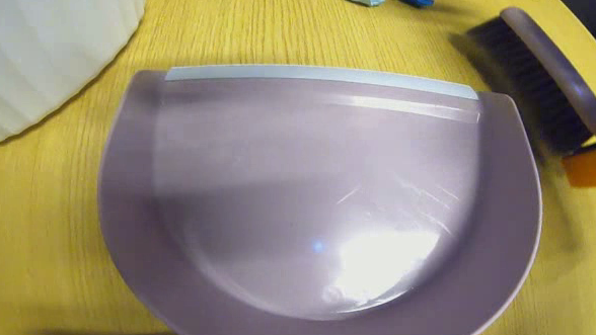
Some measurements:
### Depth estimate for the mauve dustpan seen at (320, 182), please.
156 mm

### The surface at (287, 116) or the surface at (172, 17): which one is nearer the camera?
the surface at (287, 116)

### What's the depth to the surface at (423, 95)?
164 mm

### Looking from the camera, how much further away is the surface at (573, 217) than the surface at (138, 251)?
71 mm

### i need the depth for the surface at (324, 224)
149 mm

